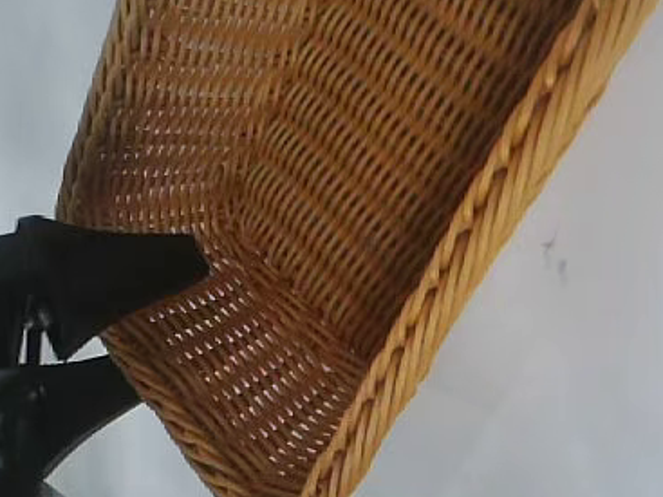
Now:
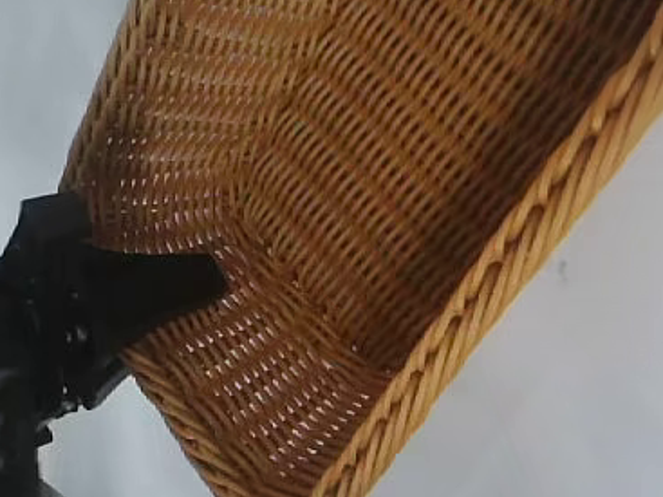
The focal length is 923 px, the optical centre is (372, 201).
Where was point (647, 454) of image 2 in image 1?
[639, 451]
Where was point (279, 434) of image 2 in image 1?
[278, 436]
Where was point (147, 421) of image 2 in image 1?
[148, 427]
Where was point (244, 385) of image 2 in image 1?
[244, 390]
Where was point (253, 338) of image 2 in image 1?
[252, 345]
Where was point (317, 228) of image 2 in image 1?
[309, 233]
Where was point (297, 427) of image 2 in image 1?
[296, 428]
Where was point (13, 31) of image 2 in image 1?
[11, 35]
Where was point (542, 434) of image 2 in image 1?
[536, 432]
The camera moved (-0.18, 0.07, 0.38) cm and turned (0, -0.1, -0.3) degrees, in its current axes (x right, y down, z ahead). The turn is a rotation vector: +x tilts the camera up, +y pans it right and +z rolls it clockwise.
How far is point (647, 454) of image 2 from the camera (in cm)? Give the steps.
Match in image 1: (639, 451)
Lens distortion: small
Without the rotation = (639, 451) rotated by (0, 0.1, 0.3) degrees = (639, 453)
Disparity in x = 639 - 647 = -8 px, too small to triangulate
Depth: about 32.5 cm
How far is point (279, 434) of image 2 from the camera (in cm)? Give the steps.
Match in image 1: (278, 436)
Lens distortion: small
Without the rotation = (278, 436) rotated by (0, 0.1, 0.3) degrees = (278, 435)
Disparity in x = 278 - 279 = -1 px, too small to triangulate
Depth: about 35.8 cm
